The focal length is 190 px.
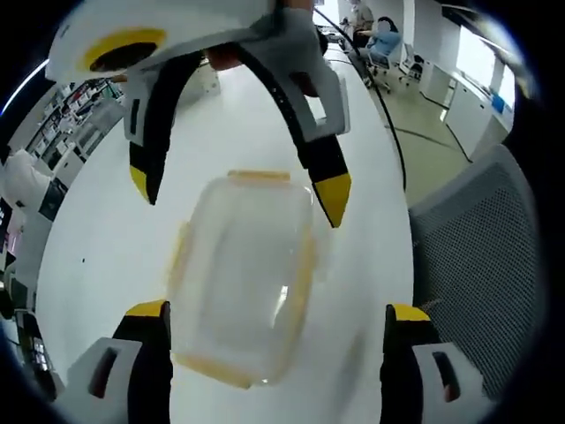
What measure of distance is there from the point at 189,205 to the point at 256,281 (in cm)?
15.4

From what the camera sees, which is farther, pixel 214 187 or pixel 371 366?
pixel 214 187

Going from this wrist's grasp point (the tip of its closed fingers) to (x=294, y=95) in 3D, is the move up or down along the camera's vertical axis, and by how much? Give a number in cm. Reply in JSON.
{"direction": "up", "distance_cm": 10.6}

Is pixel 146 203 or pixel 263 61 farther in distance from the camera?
pixel 146 203

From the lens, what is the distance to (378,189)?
0.236 m

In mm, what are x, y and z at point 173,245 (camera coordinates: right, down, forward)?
(-147, 37, 227)

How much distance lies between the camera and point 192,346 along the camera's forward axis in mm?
161

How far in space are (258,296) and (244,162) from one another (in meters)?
0.202

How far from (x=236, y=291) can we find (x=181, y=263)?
0.085 metres

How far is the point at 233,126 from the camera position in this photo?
0.346 m

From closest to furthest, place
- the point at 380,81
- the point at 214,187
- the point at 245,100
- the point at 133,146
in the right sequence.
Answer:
the point at 133,146
the point at 214,187
the point at 245,100
the point at 380,81

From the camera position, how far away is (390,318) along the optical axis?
7.9cm

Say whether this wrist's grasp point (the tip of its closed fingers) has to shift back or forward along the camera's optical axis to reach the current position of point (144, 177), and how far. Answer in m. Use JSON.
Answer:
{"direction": "back", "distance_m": 0.020}

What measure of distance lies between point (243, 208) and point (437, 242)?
0.264m

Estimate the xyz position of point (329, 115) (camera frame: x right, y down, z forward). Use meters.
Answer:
(0.023, -0.049, 0.077)

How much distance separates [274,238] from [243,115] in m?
0.305

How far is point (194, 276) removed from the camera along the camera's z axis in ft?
0.667

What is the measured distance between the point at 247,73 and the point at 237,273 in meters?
0.711

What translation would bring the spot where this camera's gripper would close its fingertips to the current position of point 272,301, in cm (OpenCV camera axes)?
(-0.6, 3.7, 5.8)

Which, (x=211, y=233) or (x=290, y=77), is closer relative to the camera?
(x=290, y=77)

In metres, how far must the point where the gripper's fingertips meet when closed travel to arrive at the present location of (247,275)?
0.083

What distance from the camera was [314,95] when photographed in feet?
0.239

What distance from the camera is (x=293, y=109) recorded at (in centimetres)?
7.6

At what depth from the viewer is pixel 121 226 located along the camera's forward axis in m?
0.259

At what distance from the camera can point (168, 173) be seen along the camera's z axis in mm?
303

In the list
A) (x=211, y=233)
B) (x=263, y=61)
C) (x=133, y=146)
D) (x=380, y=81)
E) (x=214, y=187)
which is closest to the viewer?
(x=263, y=61)

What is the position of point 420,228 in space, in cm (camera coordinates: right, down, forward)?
(19.1, 1.3, 20.2)
